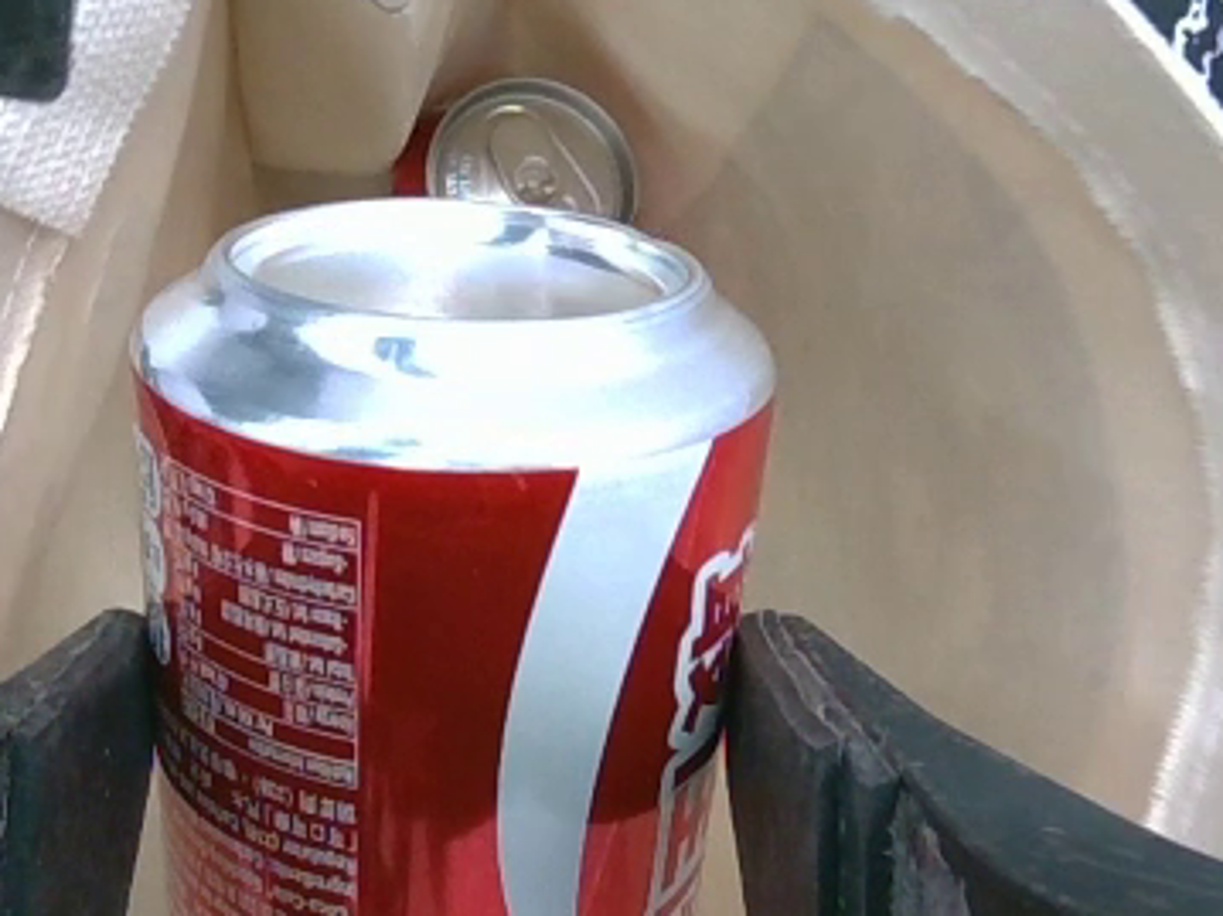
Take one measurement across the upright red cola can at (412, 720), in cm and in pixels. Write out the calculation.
True size: about 5.6 cm
Edges: (161, 720), (717, 720)
Size in the image = 717 - 161 = 556 px
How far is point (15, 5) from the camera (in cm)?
10.4
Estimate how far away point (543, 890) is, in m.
0.132
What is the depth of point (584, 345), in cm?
11.7
